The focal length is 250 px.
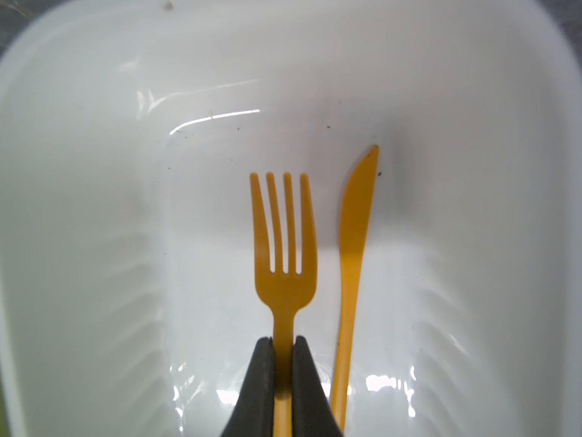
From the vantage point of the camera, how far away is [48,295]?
0.286ft

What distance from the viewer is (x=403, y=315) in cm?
12.8

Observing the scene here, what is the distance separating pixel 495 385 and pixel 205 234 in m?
0.13

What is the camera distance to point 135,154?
116 mm

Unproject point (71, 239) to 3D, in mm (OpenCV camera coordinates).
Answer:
(-83, 7, 94)

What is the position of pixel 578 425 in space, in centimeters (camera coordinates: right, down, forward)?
(6.8, 4.6, 6.4)

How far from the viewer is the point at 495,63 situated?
0.205ft

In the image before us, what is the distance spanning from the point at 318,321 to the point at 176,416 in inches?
3.89

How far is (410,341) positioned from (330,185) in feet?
0.27

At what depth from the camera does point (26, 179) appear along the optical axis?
0.259 feet

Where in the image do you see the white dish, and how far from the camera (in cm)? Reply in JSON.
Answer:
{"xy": [83, 230], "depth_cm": 9.8}

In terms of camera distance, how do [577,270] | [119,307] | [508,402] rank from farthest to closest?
1. [119,307]
2. [508,402]
3. [577,270]

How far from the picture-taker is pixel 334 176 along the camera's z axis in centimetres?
12.3

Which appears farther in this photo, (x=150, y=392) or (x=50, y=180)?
(x=150, y=392)

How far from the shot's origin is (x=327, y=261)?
0.422 feet

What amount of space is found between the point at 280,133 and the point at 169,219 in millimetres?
71

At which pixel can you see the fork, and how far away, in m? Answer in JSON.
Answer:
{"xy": [286, 289], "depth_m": 0.088}

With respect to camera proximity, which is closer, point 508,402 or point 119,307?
point 508,402

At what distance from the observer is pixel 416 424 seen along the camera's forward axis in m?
0.13
